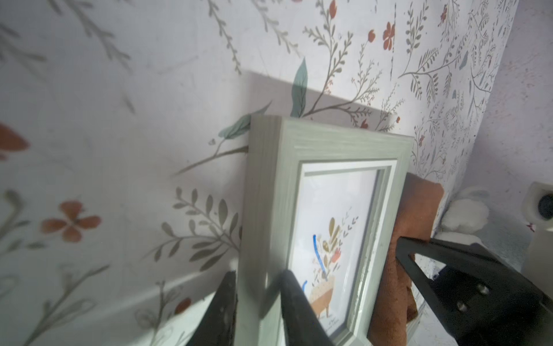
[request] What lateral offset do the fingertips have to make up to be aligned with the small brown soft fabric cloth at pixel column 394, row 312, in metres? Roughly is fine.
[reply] Right 0.12 metres.
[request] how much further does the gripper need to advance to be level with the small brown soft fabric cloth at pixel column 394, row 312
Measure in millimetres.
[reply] About 40 millimetres.
